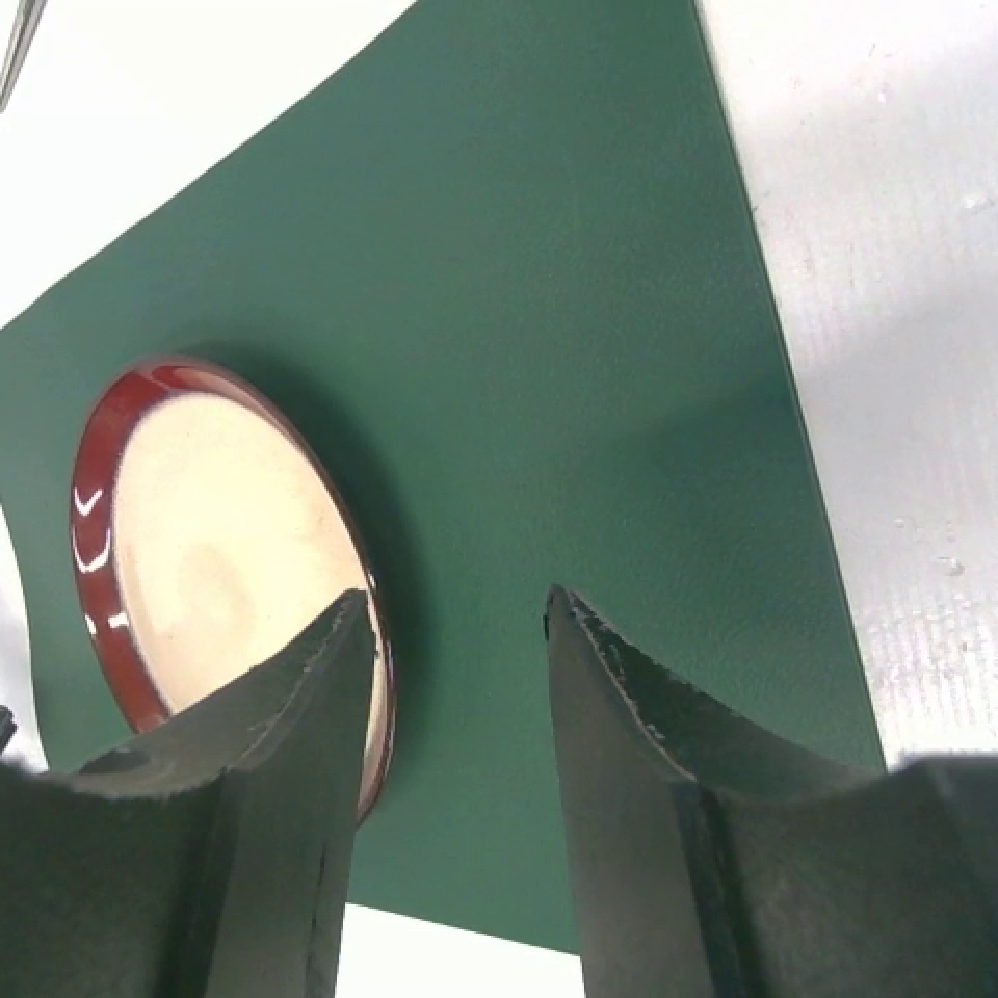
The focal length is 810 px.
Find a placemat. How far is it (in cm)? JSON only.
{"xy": [481, 260], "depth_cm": 23.2}
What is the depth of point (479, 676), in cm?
26.7
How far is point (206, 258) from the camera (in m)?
0.31
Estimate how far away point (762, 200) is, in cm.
18.2
